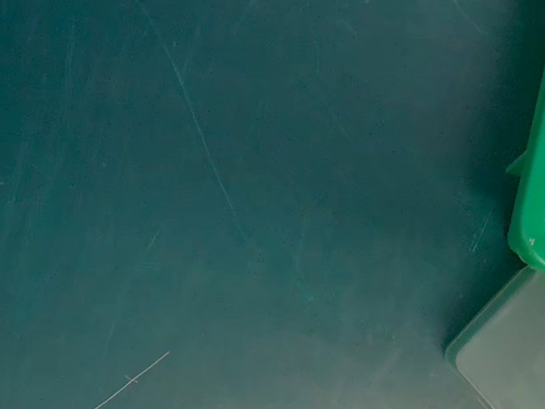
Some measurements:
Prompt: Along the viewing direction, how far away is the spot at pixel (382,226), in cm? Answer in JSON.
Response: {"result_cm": 22.6}

